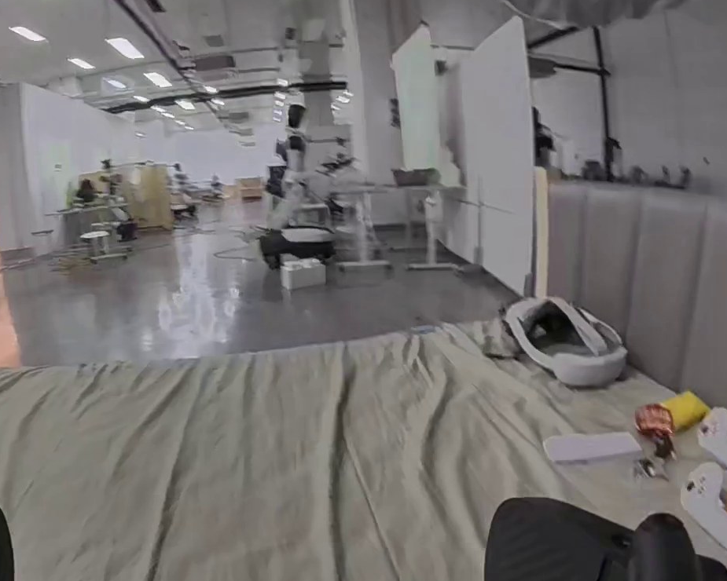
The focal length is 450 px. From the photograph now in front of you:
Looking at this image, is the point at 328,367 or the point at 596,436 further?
the point at 328,367

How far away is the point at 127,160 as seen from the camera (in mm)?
6334

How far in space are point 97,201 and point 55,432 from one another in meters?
6.095

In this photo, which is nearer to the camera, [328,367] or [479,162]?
[328,367]

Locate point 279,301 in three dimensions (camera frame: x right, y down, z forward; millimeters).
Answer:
(-617, 78, 3264)

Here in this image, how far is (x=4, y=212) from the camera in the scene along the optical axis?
17.078 ft

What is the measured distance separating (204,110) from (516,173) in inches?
217.49

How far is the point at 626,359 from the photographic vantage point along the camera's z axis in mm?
842

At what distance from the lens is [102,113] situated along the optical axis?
6.140 meters

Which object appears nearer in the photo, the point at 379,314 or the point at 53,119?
the point at 379,314

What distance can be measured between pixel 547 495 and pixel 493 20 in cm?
705.6

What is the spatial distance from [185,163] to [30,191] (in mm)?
2497

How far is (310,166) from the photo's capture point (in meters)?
4.104

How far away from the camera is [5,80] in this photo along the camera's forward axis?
503.2cm

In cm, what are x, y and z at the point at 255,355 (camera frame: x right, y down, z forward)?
(-23.8, 14.6, 97.3)

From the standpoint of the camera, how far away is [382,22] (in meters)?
5.385

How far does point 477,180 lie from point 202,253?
3306 mm

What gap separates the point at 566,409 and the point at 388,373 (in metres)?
0.344

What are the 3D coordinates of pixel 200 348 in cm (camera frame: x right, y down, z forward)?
(-94.5, 34.1, 247.2)

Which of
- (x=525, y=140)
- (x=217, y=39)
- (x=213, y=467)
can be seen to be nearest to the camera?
(x=213, y=467)

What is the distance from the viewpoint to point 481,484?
0.544 metres

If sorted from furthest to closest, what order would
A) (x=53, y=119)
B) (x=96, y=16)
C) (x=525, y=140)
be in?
(x=53, y=119), (x=96, y=16), (x=525, y=140)

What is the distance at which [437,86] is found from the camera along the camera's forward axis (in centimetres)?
368.5
